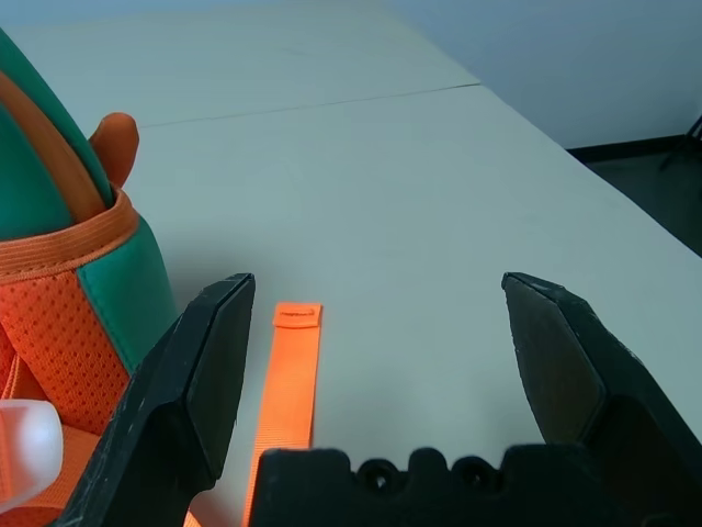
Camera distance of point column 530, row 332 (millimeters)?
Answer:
108 millimeters
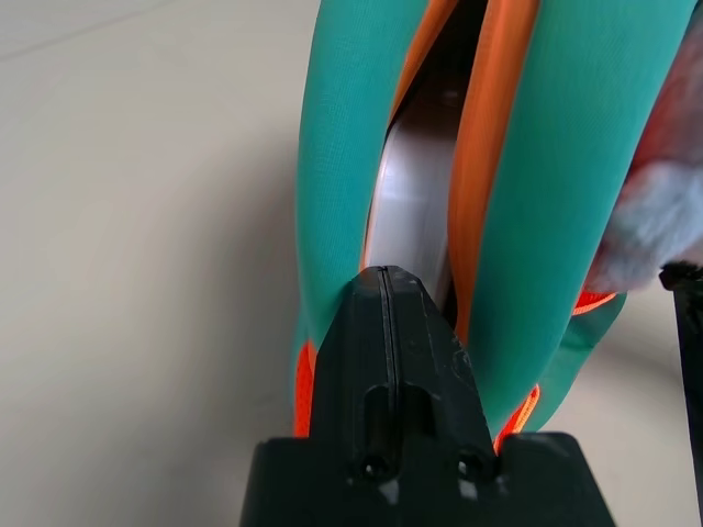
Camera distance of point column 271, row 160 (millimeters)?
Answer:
339 millimeters
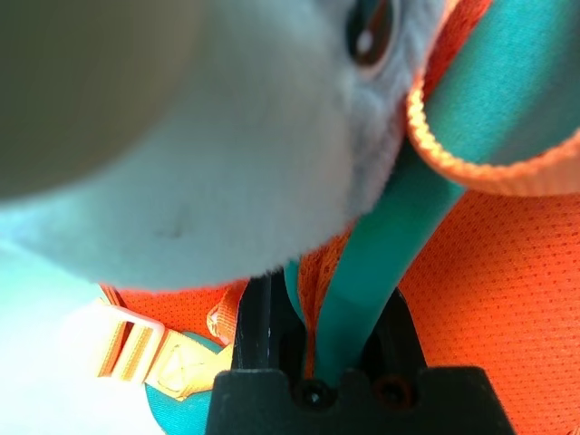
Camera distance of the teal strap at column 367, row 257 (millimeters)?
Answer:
75 millimeters
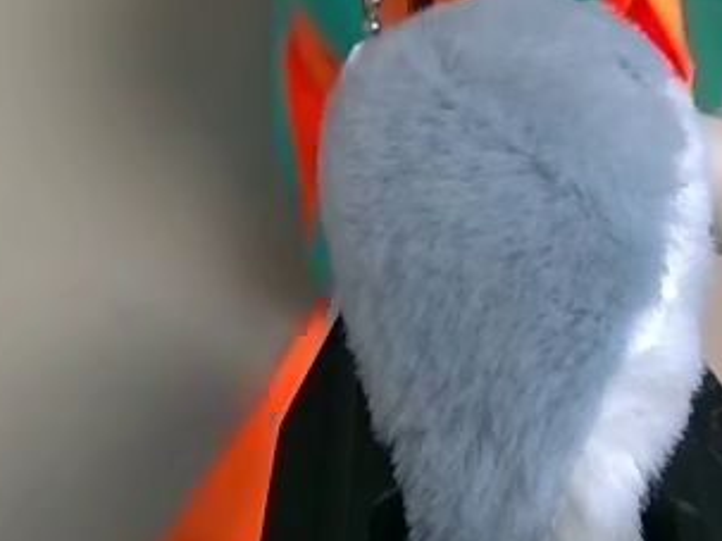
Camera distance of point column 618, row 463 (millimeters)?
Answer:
76 millimeters
